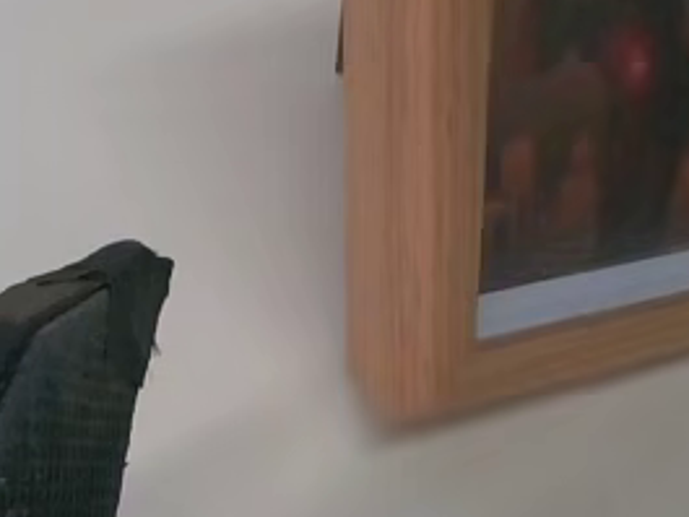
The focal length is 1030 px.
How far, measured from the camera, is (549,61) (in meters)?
0.165

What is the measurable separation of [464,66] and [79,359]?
0.086 metres

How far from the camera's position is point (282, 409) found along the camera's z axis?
195 mm

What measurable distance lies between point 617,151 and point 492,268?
0.100ft

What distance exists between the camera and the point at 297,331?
0.671 ft

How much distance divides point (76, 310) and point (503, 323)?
107mm

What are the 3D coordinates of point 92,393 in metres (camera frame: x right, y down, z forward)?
(-0.021, 0.011, 0.087)

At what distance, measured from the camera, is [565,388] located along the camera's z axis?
20.1 centimetres

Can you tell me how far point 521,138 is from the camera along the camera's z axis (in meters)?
0.170

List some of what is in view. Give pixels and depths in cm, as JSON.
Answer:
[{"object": "portrait", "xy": [630, 6], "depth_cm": 16.5}]

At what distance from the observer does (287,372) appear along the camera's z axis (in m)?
0.199

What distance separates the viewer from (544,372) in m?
0.187

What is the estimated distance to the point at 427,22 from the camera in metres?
0.146

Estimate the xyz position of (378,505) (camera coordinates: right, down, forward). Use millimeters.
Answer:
(6, 43, 184)

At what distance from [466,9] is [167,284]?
66 mm
